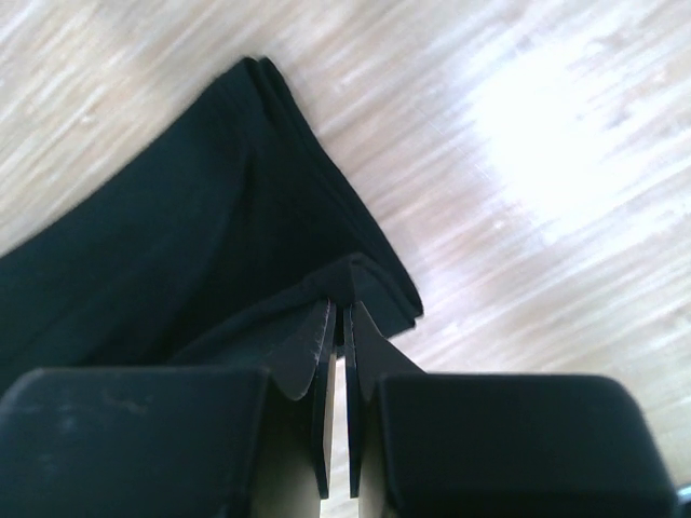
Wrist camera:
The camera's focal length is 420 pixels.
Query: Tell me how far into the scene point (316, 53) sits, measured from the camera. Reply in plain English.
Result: 0.188 m or so.
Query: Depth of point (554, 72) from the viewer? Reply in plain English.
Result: It's 0.184 m away.
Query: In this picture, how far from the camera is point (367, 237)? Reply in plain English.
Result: Roughly 0.213 m from the viewpoint.
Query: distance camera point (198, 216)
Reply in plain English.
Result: It's about 0.215 m away.
